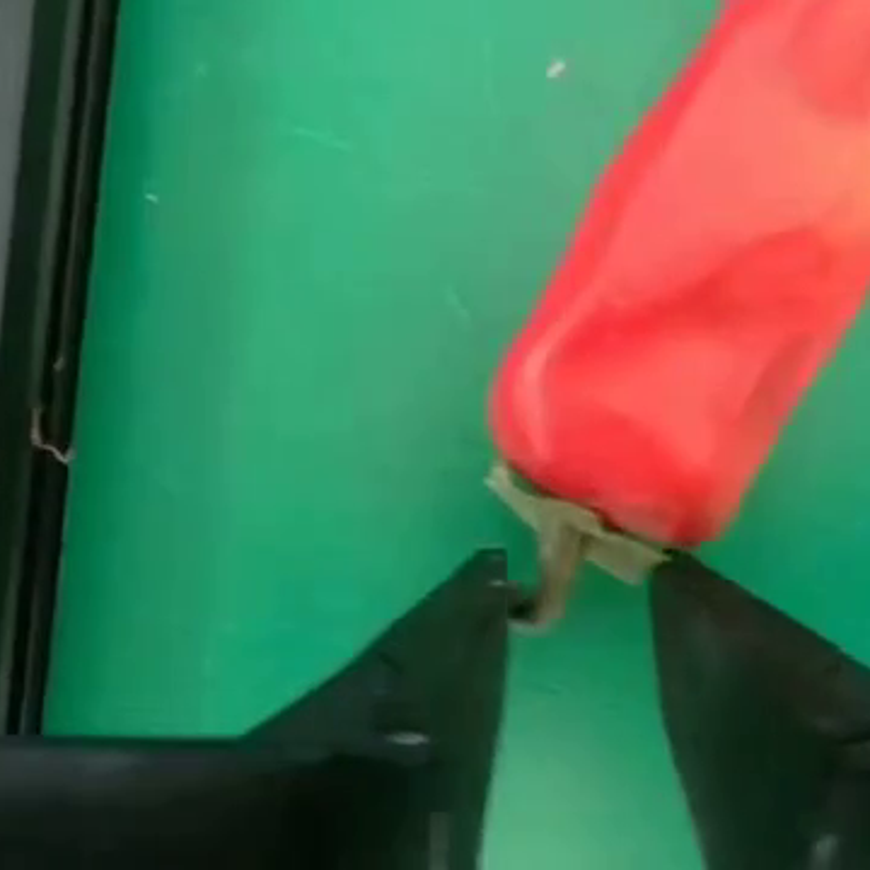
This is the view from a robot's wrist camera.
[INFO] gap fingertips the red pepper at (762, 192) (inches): 2.2
